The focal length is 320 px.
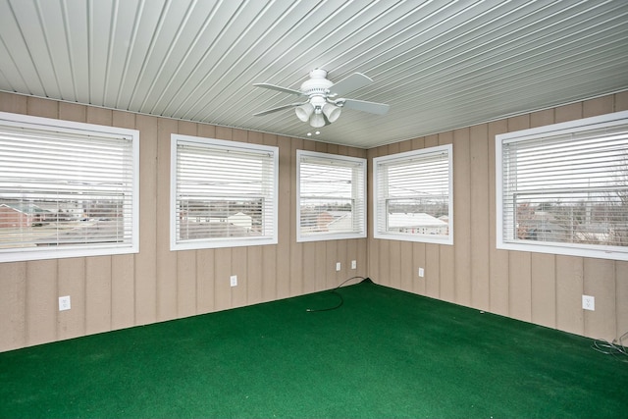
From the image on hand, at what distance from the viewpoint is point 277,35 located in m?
1.96

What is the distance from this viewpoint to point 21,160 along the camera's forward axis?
2.92 m

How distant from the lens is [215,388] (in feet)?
7.36

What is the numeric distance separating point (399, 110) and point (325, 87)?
1330 mm

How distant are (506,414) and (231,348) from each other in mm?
2136

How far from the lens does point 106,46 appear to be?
82.6 inches

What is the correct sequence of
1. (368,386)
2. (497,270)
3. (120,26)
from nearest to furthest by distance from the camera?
(120,26), (368,386), (497,270)

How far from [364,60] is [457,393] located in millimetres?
2393

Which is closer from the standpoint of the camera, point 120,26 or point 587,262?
point 120,26

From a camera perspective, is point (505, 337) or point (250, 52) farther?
point (505, 337)

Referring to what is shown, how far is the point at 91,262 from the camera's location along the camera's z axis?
322 cm

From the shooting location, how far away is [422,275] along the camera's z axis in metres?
4.61

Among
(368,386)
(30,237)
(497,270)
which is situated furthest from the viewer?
(497,270)

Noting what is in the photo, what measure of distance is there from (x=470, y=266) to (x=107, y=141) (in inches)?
175

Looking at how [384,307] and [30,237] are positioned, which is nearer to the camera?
[30,237]

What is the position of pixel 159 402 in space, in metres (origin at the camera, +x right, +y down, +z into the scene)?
(-1.01, 1.26, 2.08)

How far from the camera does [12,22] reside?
5.99ft

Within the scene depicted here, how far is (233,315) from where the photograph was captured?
380 centimetres

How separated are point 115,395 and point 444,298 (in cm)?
381

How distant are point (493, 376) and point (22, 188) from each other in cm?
430

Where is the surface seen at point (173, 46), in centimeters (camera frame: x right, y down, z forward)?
(-93, -107, 210)

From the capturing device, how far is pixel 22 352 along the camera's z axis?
2.80 meters

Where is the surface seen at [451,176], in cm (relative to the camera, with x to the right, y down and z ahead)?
(183, -44, 424)
